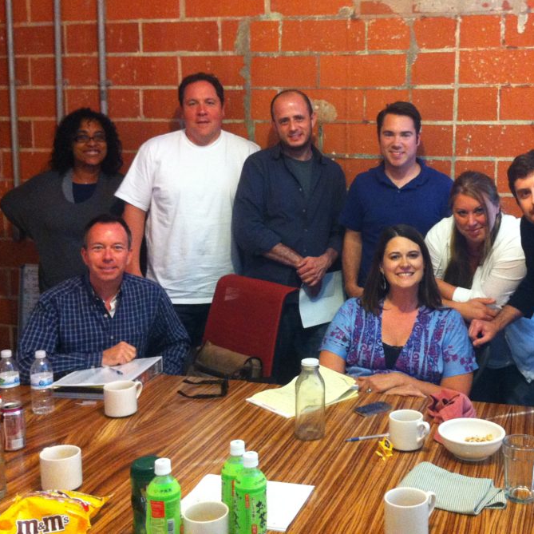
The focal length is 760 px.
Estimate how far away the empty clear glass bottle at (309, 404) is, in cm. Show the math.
Opposite edges: (311, 357), (309, 440)
True span: about 21.1 cm
Span in pixels = sqrt((311 - 309)^2 + (440 - 357)^2) = 83 px
Distance from the camera = focal length * true span / span in pixels = 760 * 21.1 / 83 = 193.2 cm
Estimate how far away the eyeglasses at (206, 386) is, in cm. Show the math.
Opposite edges: (179, 387), (228, 389)
True span: about 14.8 cm
Span in pixels = sqrt((228 - 179)^2 + (389 - 387)^2) = 49 px
Distance from the camera = focal length * true span / span in pixels = 760 * 14.8 / 49 = 229.6 cm
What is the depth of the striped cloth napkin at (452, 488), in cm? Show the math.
Opposite edges: (403, 477), (505, 505)
True span: about 22.6 cm
Span in pixels = sqrt((505 - 403)^2 + (505 - 477)^2) = 106 px
Distance from the camera = focal length * true span / span in pixels = 760 * 22.6 / 106 = 162.0 cm
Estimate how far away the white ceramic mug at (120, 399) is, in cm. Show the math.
Opposite edges: (103, 392), (141, 392)
True span: about 10.4 cm
Span in pixels = 141 - 103 = 38 px
Distance from the camera = focal length * true span / span in pixels = 760 * 10.4 / 38 = 208.0 cm
